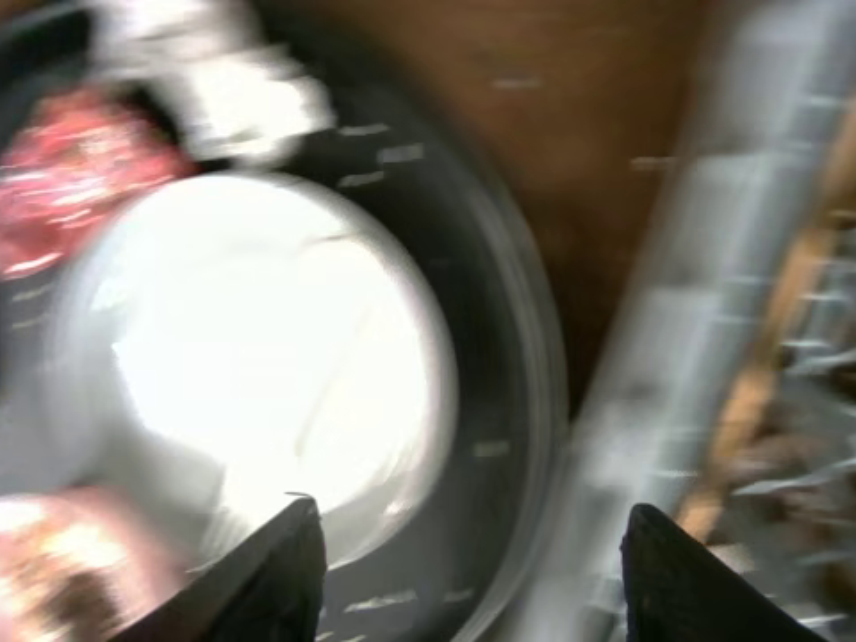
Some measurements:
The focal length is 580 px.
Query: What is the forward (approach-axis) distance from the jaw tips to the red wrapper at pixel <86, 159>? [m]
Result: 0.193
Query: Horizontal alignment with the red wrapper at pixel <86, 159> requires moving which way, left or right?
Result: left
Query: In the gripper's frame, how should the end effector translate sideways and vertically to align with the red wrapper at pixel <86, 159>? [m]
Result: 0.172 to the left and 0.029 up
